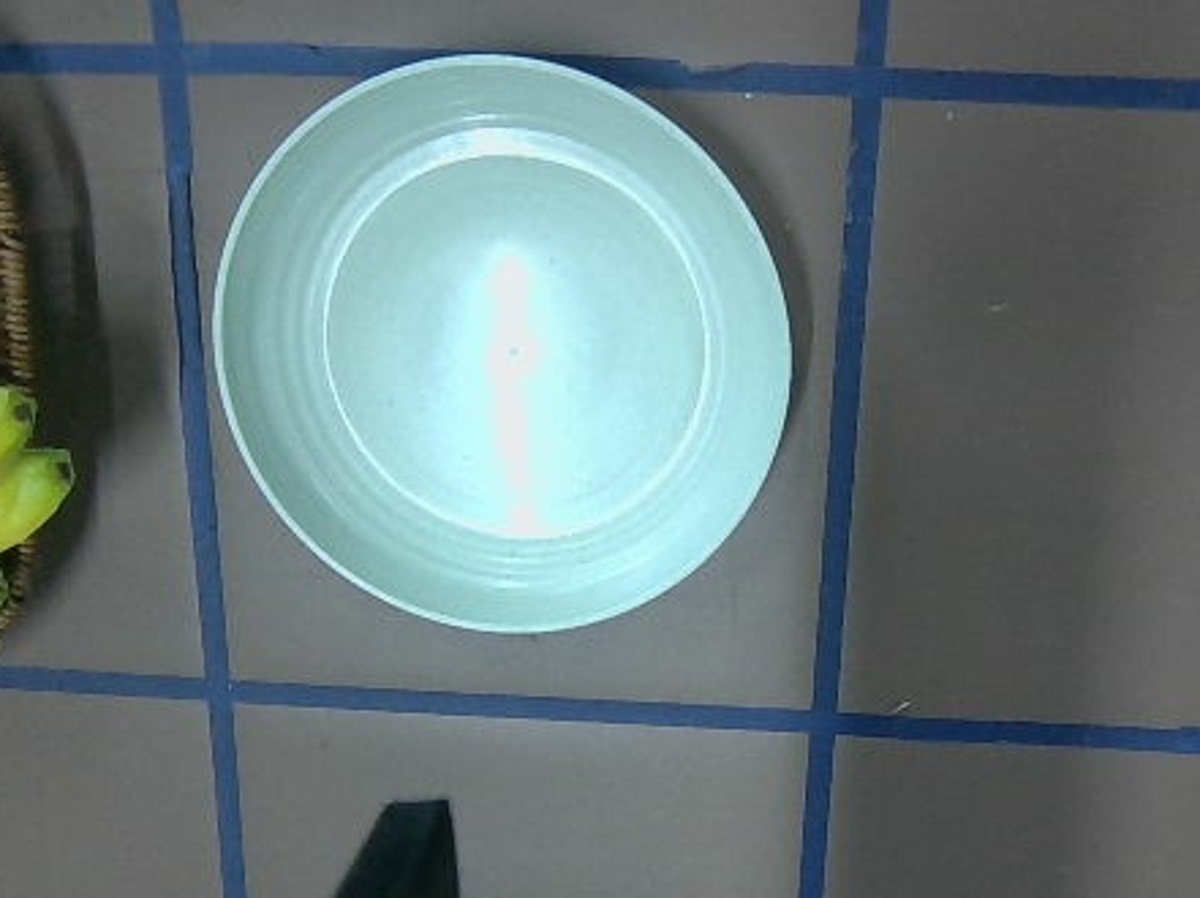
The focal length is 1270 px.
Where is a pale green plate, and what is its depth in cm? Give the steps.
Pixel: (502, 327)
Edges: (291, 135), (711, 554)
Size in the image = sqrt((711 - 291)^2 + (554 - 135)^2) = 593 px
Real size: about 19.8 cm
Depth = focal length * real size / size in the image = 1270 * 19.8 / 593 = 42.4 cm
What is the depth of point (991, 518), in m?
0.468
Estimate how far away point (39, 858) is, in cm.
52.8
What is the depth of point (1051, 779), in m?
0.498
